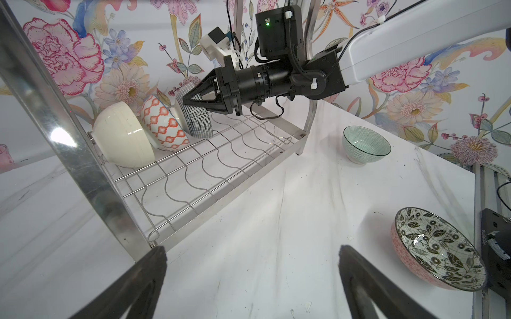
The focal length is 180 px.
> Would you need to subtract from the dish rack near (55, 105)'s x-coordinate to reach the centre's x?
No.
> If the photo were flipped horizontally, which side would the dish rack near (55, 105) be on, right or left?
Right.
